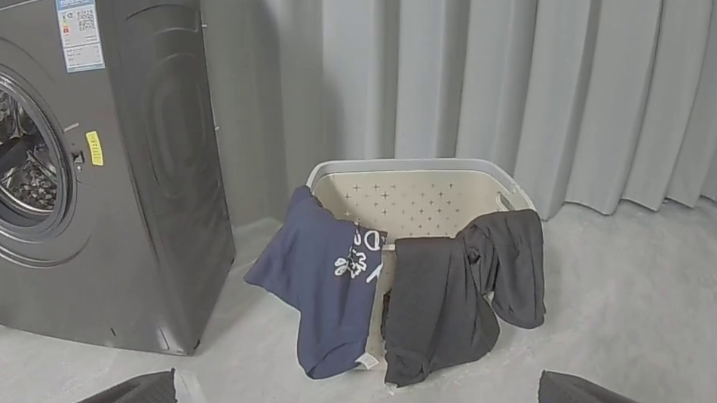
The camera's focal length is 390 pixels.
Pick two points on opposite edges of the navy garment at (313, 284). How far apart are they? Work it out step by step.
Physical size ≈ 20.2 cm
Opposite edges: (261, 255), (370, 317)
Apparent size = √((370 - 261)² + (317 - 255)²) = 125 px
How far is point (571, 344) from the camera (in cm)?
75.7
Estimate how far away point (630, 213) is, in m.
1.250
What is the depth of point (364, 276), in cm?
56.7
